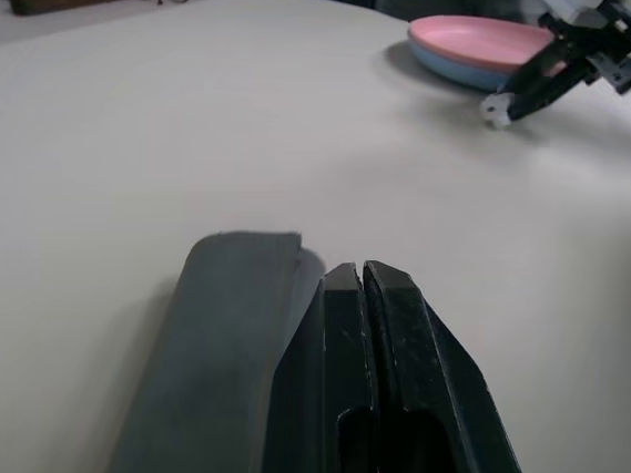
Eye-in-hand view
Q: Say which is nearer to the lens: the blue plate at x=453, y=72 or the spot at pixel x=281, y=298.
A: The spot at pixel x=281, y=298.
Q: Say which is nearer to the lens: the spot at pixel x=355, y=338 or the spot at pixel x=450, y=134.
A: The spot at pixel x=355, y=338.
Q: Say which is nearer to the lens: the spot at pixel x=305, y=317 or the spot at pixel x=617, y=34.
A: The spot at pixel x=305, y=317.
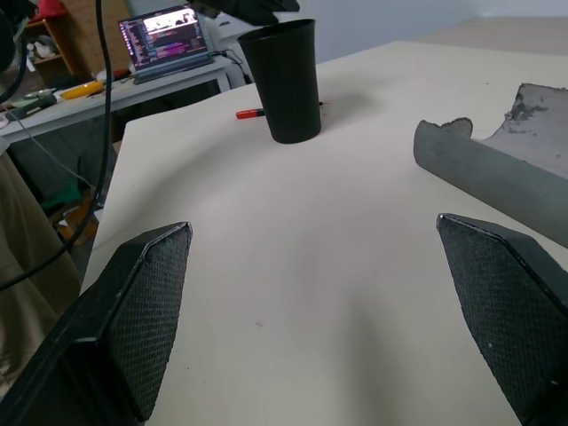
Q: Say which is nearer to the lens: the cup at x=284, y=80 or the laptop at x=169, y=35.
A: The cup.
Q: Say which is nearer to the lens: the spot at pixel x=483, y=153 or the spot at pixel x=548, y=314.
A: The spot at pixel x=548, y=314.
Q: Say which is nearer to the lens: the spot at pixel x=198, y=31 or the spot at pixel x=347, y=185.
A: The spot at pixel x=347, y=185.
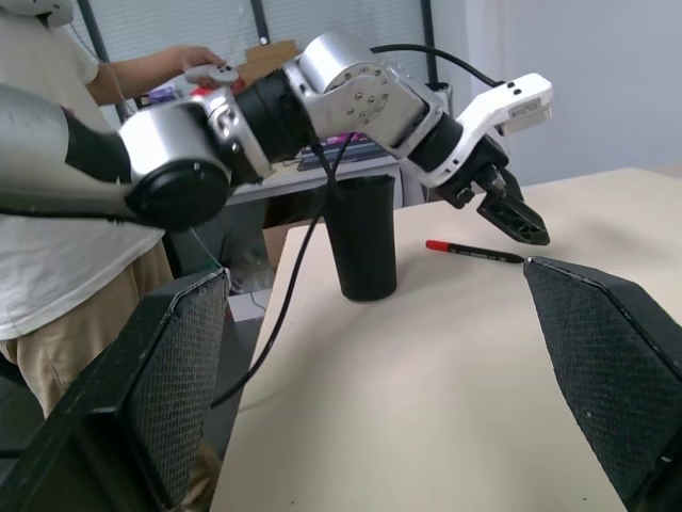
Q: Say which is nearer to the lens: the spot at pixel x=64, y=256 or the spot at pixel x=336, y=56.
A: The spot at pixel x=336, y=56.
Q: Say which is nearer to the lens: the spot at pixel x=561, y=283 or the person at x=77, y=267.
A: The spot at pixel x=561, y=283.
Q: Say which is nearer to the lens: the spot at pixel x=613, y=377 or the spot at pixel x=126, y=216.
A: The spot at pixel x=613, y=377.
